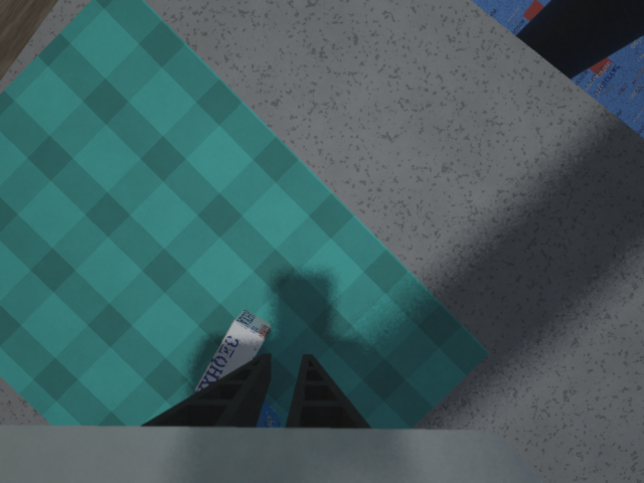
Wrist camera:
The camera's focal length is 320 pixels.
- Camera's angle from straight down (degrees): 2 degrees
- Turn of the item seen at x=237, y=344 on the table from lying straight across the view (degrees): 60 degrees
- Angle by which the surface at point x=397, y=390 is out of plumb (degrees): 90 degrees
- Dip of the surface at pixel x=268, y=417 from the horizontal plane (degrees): 88 degrees
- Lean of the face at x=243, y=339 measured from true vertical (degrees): 90 degrees
